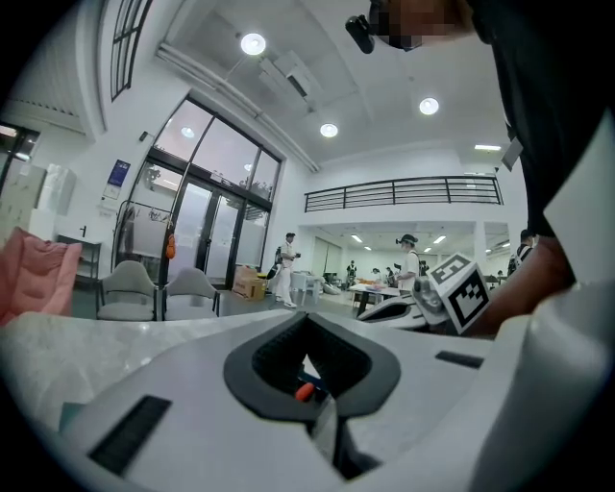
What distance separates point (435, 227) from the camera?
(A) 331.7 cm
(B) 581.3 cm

(A) 331.7 cm

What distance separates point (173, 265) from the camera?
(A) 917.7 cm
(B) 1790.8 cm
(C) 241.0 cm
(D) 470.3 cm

(C) 241.0 cm

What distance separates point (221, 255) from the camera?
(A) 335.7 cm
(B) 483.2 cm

(A) 335.7 cm

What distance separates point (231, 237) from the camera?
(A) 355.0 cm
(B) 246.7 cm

(A) 355.0 cm

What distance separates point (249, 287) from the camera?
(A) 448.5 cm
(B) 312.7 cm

(B) 312.7 cm

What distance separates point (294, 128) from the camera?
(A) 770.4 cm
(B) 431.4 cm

(B) 431.4 cm

